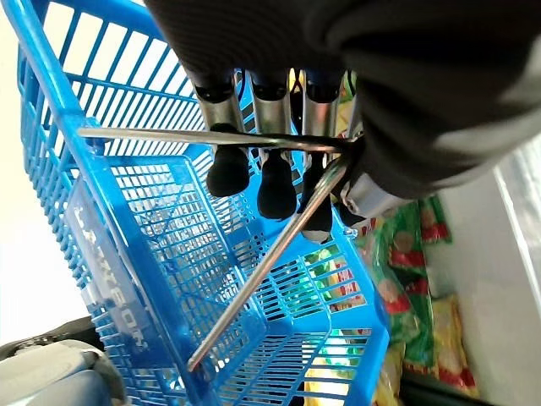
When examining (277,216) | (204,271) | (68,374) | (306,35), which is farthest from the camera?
(204,271)

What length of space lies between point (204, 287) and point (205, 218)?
0.343 feet

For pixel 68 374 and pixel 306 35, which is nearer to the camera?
pixel 306 35

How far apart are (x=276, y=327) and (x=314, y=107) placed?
373mm

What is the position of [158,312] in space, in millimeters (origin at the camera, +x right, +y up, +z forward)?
(-63, -50, 141)

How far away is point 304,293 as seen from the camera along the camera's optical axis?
40.2 cm

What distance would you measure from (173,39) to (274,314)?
0.403m

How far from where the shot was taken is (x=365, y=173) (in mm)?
87

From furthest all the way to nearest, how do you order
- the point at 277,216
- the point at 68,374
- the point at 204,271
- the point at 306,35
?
the point at 204,271
the point at 68,374
the point at 277,216
the point at 306,35

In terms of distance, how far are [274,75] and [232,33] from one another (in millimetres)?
40

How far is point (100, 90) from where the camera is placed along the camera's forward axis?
0.792 feet

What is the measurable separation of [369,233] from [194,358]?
418mm

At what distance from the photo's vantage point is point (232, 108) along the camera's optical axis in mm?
115

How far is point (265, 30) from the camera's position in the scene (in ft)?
0.201

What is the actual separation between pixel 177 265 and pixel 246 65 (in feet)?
1.098

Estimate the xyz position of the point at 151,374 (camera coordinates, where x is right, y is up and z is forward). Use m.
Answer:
(-0.083, -0.102, 0.174)

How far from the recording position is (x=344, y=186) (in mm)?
106

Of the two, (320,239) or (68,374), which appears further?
(68,374)

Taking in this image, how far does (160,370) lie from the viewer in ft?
0.529

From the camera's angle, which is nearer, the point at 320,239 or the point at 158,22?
the point at 158,22

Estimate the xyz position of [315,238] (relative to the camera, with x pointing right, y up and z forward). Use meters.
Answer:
(0.022, -0.011, 0.149)

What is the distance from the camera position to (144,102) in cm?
27.8

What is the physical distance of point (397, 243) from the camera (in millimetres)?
505
